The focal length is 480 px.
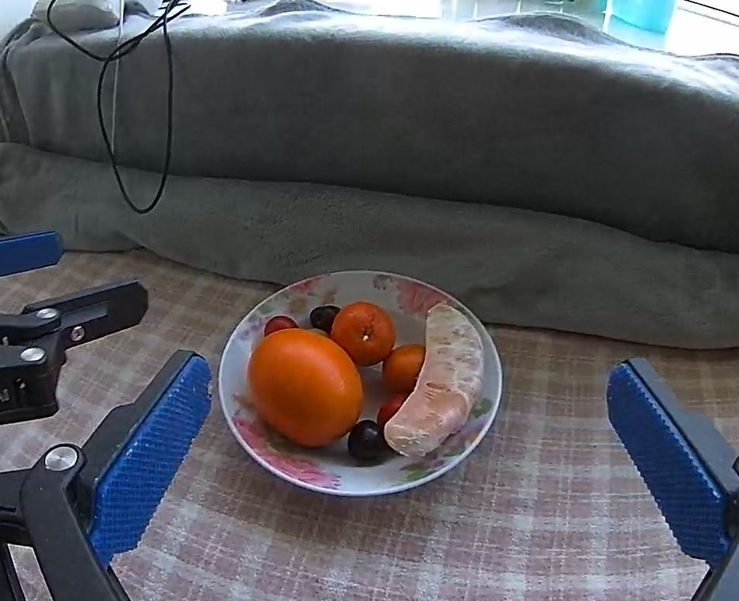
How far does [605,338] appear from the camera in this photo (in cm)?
35.2

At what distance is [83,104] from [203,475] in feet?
1.239

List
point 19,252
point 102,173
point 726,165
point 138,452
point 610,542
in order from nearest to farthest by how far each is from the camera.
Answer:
point 138,452
point 19,252
point 610,542
point 726,165
point 102,173

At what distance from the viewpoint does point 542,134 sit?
31.4 centimetres

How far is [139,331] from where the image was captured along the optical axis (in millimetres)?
366

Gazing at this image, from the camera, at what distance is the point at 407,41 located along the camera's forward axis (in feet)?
0.988

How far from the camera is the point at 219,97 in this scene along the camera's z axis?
0.358 m

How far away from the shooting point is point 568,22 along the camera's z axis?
1.050 ft

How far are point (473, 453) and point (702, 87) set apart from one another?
0.304 metres

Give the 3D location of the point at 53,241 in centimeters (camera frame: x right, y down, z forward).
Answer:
(-16.5, -2.3, 20.9)

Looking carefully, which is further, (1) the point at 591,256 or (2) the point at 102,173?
(2) the point at 102,173

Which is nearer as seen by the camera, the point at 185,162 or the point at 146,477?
the point at 146,477

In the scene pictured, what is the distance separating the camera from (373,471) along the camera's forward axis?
0.262 m

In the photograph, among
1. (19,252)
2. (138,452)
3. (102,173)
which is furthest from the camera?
(102,173)

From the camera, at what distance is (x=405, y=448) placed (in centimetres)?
24.6

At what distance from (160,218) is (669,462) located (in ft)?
1.355

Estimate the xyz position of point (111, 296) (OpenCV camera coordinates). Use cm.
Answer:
(-9.6, 0.2, 16.1)

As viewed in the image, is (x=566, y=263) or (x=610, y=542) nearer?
(x=610, y=542)

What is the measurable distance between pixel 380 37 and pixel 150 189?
0.808 ft

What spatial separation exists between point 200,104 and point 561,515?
16.06 inches

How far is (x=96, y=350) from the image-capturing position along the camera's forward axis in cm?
34.8

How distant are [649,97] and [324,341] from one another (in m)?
0.274

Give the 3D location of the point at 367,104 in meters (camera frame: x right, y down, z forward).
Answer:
(-0.003, -0.144, 0.334)
